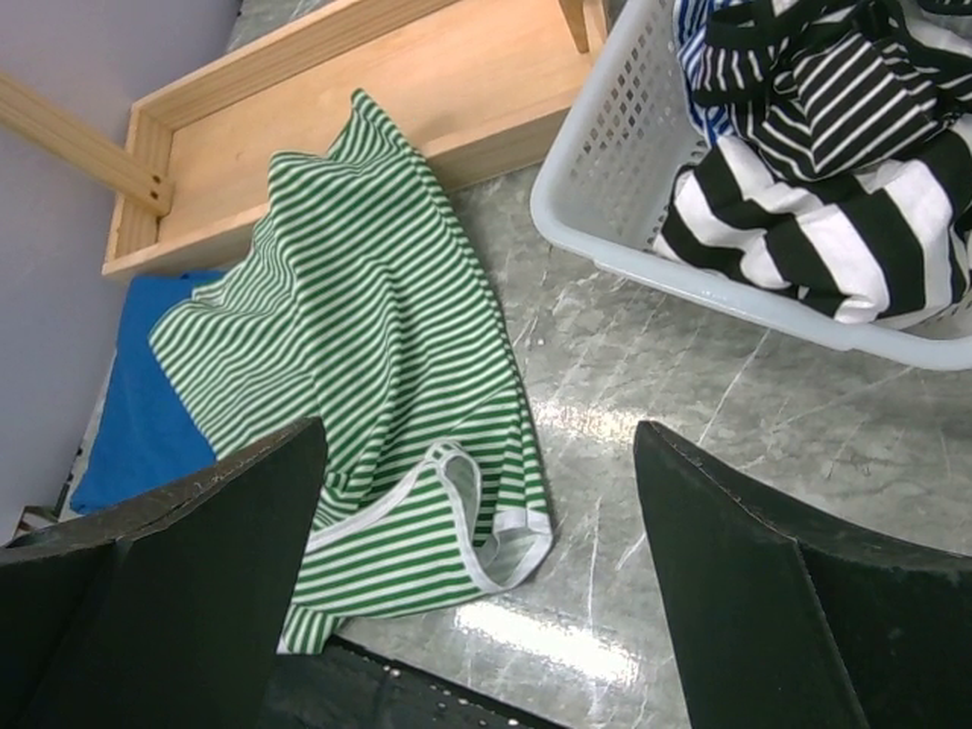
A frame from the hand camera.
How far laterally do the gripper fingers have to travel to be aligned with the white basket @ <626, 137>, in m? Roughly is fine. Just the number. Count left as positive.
-0.09
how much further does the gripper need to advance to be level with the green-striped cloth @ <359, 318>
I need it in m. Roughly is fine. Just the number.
0.27
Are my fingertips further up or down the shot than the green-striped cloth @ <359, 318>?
down
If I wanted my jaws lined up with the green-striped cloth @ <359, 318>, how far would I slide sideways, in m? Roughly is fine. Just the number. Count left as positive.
0.12
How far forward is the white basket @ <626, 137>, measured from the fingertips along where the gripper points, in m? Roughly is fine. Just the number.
0.31
